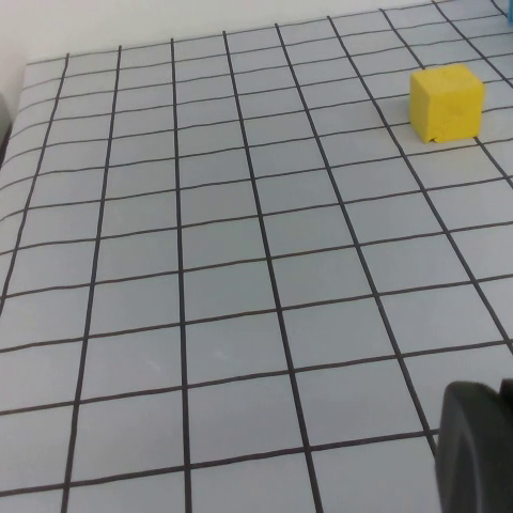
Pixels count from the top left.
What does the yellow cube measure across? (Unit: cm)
About 4.6 cm
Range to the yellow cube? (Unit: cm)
About 40.1 cm
